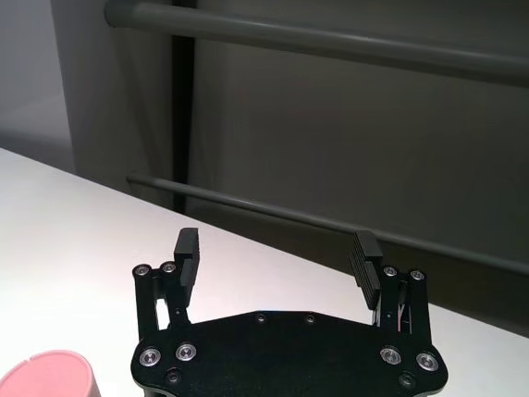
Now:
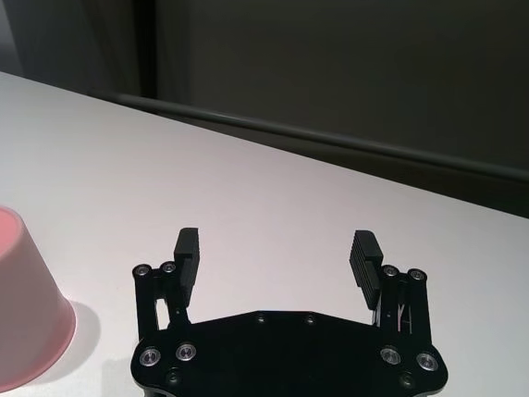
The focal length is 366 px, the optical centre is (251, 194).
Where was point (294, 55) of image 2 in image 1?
[318, 146]
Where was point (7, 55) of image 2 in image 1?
[63, 151]
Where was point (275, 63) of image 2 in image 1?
[299, 152]
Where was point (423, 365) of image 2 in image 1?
on the gripper
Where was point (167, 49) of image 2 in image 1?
[200, 135]
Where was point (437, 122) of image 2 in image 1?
[457, 213]
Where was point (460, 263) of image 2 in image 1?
[479, 396]
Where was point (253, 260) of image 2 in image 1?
hidden
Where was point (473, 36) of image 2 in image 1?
[487, 137]
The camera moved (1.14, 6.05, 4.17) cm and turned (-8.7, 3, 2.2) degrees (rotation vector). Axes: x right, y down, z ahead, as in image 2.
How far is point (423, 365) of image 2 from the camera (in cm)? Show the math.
Same point in image 1: it moves with the camera, so can't triangulate
Estimated depth ≈ 10.1 cm
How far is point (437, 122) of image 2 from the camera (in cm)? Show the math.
Same point in image 1: (457, 213)
Lens distortion: small
Without the rotation = (457, 213) rotated by (8.7, -3, -2.2) degrees = (433, 150)
Parallax in y = 150 − 122 = 28 px
Pixels from centre = 150 − 194 = -44 px
Depth = (focal length × move down − pixels from centre × move ahead) / parallax = (366 × 6.05 − (-44) × 4.17) / 28 = (2214.3 − (-183.48)) / 28 = 2397.78 / 28 = 85.6 cm
